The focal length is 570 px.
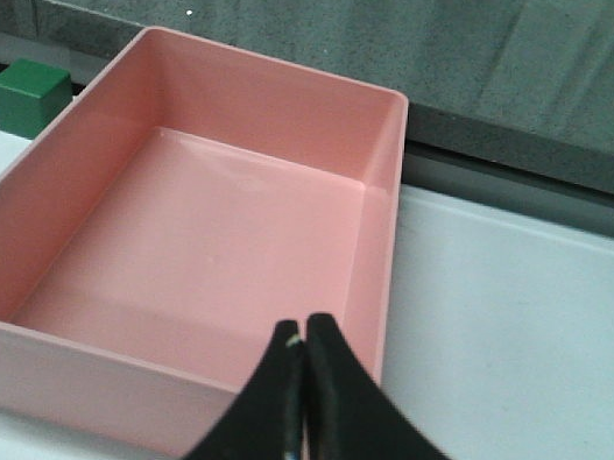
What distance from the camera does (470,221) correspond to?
1.823 ft

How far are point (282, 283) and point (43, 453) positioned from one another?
0.194 metres

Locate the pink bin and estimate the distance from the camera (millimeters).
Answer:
(392, 196), 405 millimeters

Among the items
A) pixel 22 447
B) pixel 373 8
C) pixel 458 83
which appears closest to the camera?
pixel 22 447

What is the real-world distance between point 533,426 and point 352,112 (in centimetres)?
28.7

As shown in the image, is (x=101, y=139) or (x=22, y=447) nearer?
(x=22, y=447)

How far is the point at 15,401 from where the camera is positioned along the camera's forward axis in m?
0.329

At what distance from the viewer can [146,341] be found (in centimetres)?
38.8

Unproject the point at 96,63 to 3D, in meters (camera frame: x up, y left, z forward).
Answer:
(0.159, 0.201, 0.540)

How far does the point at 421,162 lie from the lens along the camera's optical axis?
1.838 ft

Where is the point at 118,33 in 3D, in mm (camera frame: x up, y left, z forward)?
(178, 171, 512)

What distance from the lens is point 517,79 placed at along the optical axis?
588 mm

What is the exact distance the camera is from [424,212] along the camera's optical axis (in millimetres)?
552

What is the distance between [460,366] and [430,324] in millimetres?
39

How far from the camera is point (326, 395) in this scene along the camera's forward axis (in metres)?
0.085

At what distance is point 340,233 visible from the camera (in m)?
0.502

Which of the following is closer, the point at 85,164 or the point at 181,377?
the point at 181,377

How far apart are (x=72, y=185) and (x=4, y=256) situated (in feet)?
0.266
